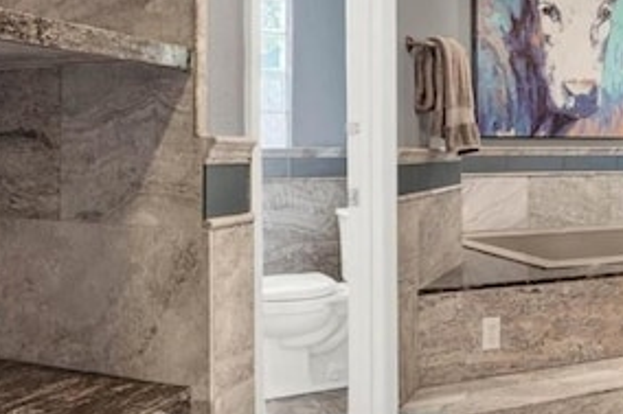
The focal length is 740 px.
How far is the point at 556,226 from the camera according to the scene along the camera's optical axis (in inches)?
173

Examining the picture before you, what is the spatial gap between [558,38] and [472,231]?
1305 mm

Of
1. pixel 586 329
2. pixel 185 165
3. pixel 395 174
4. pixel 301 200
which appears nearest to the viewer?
pixel 185 165

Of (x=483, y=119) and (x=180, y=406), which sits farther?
(x=483, y=119)

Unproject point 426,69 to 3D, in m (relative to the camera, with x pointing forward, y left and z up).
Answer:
(2.67, -0.43, 0.51)

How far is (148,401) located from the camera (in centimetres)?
96

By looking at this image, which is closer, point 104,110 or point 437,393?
point 104,110

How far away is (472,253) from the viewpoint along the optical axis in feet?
11.3

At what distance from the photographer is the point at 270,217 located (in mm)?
3653

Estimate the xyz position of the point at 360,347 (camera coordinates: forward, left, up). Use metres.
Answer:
(2.38, -0.16, -0.44)

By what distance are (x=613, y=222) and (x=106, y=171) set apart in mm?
4113

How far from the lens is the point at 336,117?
13.1 feet

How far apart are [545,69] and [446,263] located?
6.24 feet

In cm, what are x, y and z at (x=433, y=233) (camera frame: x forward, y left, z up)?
(285, -48, -10)

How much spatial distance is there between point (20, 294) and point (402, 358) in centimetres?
157

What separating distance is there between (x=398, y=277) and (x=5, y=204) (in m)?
1.51

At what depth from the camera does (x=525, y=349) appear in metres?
2.76

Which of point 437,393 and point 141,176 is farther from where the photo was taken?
point 437,393

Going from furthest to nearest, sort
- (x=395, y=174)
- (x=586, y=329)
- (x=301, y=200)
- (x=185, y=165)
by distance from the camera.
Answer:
(x=301, y=200), (x=586, y=329), (x=395, y=174), (x=185, y=165)

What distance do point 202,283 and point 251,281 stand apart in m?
0.12

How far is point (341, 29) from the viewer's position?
3.94 meters

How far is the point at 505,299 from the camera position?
273 cm

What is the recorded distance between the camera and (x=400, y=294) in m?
2.47
